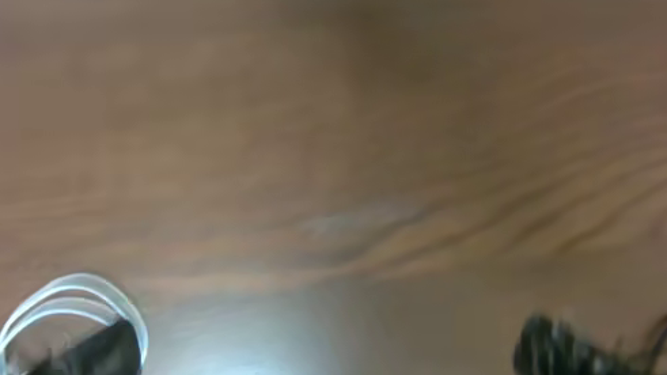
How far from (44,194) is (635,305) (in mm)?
438

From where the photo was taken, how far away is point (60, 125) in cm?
31.0

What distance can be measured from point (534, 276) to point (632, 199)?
0.09m

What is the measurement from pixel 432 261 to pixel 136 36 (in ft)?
0.89

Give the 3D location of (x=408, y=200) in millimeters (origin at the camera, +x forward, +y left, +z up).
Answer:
(322, -54, -9)

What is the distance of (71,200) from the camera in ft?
1.01

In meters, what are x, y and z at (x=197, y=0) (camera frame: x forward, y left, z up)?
(0.321, 0.099, 0.136)

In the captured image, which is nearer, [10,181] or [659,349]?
[10,181]

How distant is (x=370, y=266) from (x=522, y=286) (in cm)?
11.3

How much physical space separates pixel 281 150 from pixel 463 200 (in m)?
0.14

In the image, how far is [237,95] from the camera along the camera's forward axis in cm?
31.9

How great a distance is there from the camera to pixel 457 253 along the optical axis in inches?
12.68

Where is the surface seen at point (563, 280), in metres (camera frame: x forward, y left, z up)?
(0.326, -0.168, -0.068)

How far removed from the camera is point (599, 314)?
32.6cm

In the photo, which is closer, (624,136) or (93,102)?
(93,102)

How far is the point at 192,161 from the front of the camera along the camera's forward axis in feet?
1.03

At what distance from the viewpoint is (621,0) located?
340mm

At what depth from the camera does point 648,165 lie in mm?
334

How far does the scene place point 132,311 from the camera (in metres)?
0.31

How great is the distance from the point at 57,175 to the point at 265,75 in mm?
166
